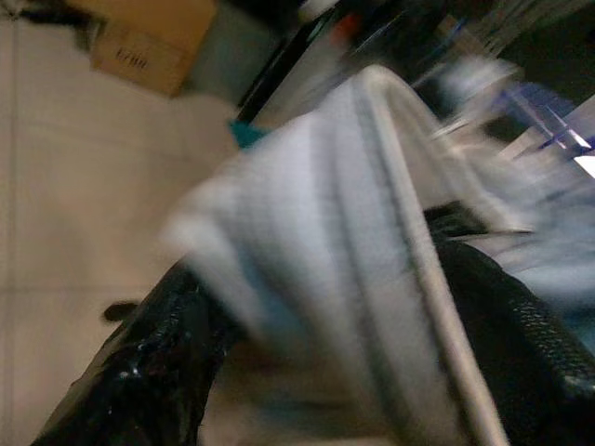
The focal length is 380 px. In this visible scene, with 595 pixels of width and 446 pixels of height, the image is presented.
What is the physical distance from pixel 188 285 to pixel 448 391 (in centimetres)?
4.8

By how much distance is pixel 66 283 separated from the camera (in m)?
0.842

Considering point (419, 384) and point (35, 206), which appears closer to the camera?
point (419, 384)

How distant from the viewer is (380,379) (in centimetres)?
6.2

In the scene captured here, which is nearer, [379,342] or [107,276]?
[379,342]

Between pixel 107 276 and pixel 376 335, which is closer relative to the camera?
pixel 376 335

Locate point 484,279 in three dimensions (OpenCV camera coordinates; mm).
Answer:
(32, 10, 65)

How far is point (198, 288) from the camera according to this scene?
0.070 meters

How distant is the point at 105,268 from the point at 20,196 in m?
0.253

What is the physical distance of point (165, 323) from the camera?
6.3 cm

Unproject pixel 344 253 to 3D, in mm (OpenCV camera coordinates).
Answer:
(8, 6, 64)

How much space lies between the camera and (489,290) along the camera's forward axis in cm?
6.4

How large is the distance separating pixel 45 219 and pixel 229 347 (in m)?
0.971

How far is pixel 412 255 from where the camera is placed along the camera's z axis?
63 mm

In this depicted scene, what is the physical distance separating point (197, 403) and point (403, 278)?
43mm

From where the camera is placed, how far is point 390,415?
0.206 feet

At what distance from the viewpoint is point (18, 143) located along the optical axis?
2.935 feet

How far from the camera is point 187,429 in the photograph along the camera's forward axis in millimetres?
66

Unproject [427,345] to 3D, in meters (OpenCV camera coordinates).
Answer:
(0.021, 0.020, 0.060)

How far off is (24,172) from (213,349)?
1.030 m
